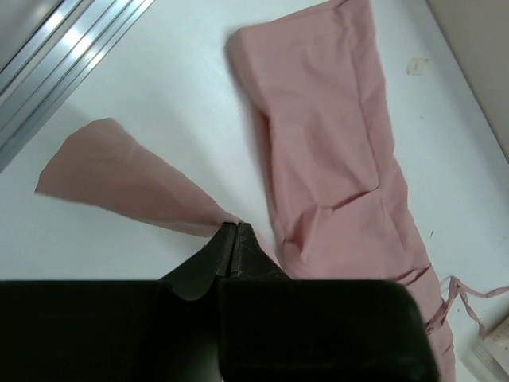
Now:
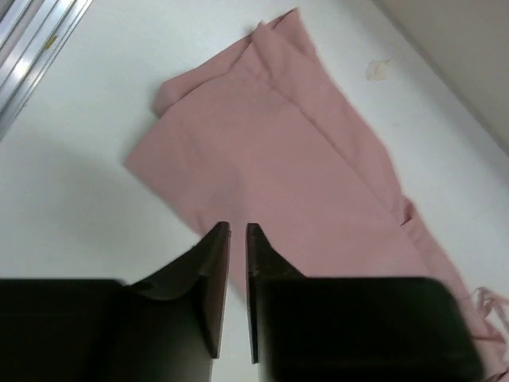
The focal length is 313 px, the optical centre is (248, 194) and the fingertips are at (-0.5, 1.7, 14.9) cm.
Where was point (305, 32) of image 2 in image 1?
[370, 9]
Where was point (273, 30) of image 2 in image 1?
[341, 6]
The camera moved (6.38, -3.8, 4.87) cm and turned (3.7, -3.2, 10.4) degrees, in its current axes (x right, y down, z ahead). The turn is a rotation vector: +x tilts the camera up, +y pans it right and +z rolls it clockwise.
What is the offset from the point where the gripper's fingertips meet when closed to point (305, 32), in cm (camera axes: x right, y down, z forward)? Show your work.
In image 1: (370, 9)
Lens distortion: small
Without the rotation = (370, 9) rotated by (-3.7, 3.2, -10.4) degrees = (352, 12)
Disparity in x = 352 - 305 = 47 px
Pixels from centre = 352 - 248 = 104 px
Depth = (focal length · move right - pixels from centre · move ahead) / disparity = (313 · 6.38 - 104 · 4.87) / 47 = (1996.94 - 506.48) / 47 = 1490.46 / 47 = 31.7 cm
Right of the camera = (x - centre x) · depth / focal length = (305 - 248) · 31.7 / 313 = 5.8 cm
Down from the camera = (y - centre y) · depth / focal length = (32 - 194) · 31.7 / 313 = -16.4 cm
Offset = (right, down, depth) - fingertips = (5.8, -16.4, 31.7) - (-0.5, 1.7, 14.9) = (6.3, -18.1, 16.8) cm
Would the fingertips close on that exact spot? no
